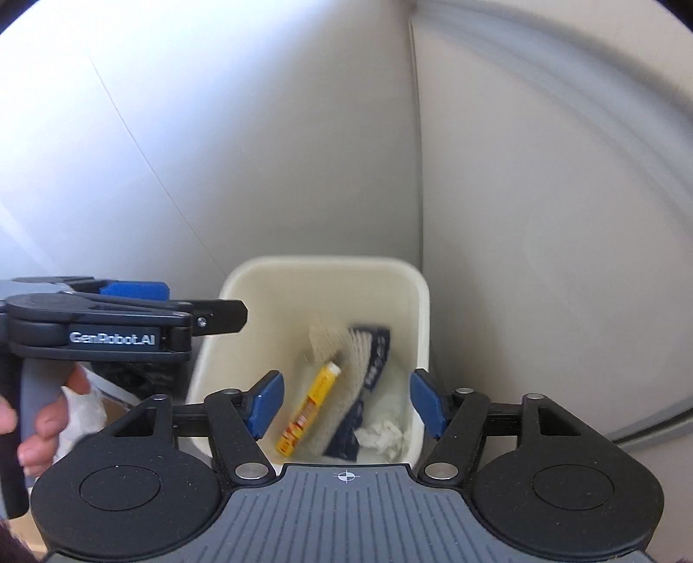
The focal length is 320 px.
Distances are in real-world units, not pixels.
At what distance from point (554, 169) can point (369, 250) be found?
13.01 inches

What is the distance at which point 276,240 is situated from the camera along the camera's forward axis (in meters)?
0.430

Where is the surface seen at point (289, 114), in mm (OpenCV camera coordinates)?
(-62, -195, 296)

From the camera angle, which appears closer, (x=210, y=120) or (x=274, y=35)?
(x=274, y=35)

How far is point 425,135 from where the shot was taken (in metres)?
0.333

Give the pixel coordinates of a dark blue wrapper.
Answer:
(373,368)

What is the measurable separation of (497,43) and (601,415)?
0.835 feet

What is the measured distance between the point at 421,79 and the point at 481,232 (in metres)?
0.174

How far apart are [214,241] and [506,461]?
432 millimetres

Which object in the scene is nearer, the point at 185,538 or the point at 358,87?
the point at 185,538

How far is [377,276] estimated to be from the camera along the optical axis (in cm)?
29.9

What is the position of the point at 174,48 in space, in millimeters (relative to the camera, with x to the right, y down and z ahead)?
(-168, -243, 206)

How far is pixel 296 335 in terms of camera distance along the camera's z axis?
0.374 m

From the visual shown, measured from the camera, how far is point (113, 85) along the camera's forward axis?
0.695 ft

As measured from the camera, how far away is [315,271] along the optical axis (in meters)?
0.305

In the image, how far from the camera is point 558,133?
0.457 feet

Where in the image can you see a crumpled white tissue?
(383, 435)

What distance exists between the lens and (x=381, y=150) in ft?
1.144

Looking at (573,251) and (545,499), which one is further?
(573,251)
